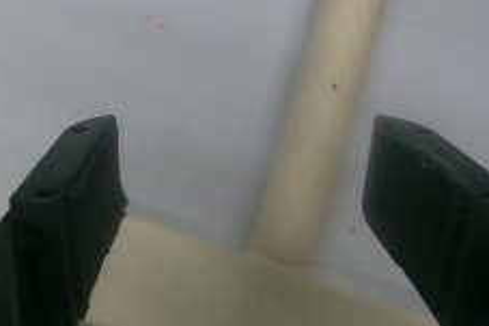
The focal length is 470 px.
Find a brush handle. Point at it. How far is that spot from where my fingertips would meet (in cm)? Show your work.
Where the fingertips would meet: at (242, 171), depth ≈ 11.2 cm
Brush handle: at (319, 119), depth ≈ 15.9 cm
Ahead = object depth − fingertip depth = 15.9 − 11.2 = 4.7 cm
Right of the fingertips ≈ 3.0 cm
Down from the fingertips ≈ -1.4 cm
Total distance = √(ahead² + right² + down²) = √(4.7² + 3.0² + (-1.4)²) = 5.7 cm
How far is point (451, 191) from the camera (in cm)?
7.7
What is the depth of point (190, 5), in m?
0.180
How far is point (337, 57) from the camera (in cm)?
16.5
